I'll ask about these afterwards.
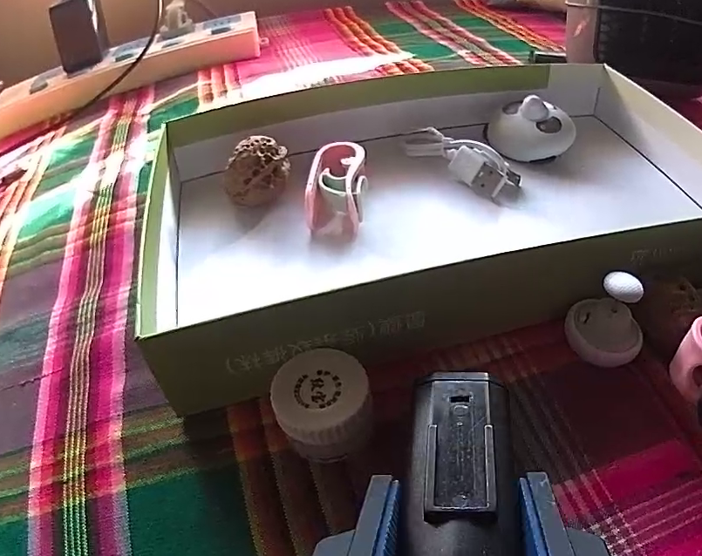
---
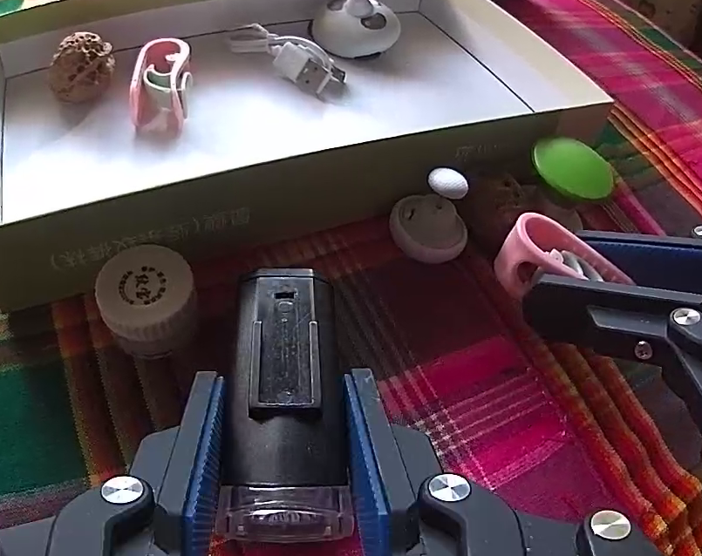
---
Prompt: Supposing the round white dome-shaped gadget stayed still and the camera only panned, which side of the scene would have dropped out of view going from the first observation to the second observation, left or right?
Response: left

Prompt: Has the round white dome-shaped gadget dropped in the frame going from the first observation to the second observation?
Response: no

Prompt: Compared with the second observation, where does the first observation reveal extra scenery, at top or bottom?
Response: top

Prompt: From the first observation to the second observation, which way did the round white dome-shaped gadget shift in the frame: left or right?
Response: left

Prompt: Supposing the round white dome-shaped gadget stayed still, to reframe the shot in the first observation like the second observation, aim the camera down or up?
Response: down

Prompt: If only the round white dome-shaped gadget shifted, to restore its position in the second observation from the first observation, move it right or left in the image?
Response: left

